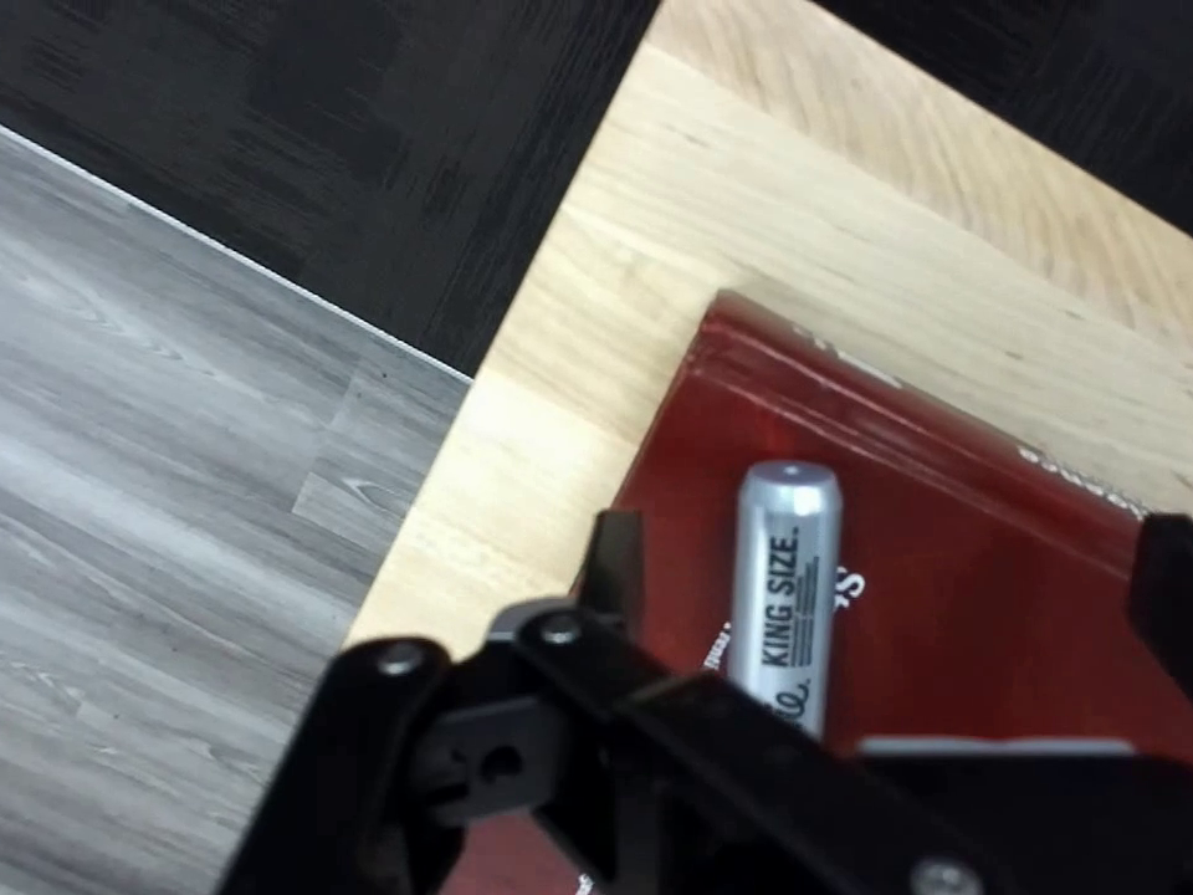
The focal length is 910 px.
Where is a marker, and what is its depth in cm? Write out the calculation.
Position in the image: (784, 597)
Edge pixels: (732, 594), (835, 601)
Apparent size = √((835 - 732)² + (601 - 594)²) = 103 px
Physical size ≈ 2.1 cm
Distance = focal length × physical size / apparent size = 910 × 2.1 / 103 = 18.6 cm
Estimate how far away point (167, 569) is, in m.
1.216
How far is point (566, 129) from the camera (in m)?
1.055
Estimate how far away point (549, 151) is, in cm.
106.2
